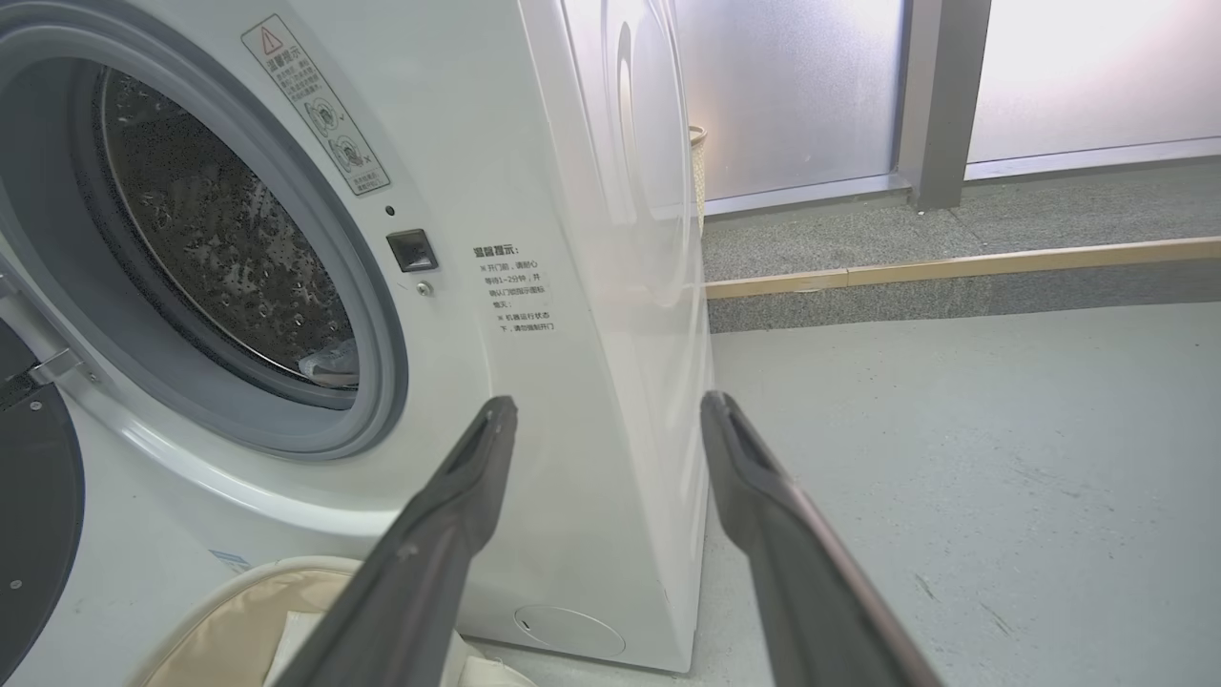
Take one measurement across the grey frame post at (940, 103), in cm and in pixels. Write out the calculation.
Actual span ~ 12.4 cm
Edge pixels: (904, 100), (975, 106)
Apparent span = sqrt((975 - 904)**2 + (106 - 100)**2) = 71 px
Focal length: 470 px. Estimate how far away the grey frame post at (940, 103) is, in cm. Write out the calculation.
Distance from the camera = focal length * actual span / apparent span = 470 * 12.4 / 71 = 82.1 cm
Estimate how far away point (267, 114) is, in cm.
22.1
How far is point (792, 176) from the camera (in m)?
1.06
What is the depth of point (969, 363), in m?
0.74
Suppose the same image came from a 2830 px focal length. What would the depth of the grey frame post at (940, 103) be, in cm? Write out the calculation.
Distance from the camera = focal length * actual span / apparent span = 2830 * 12.4 / 71 = 494.3 cm
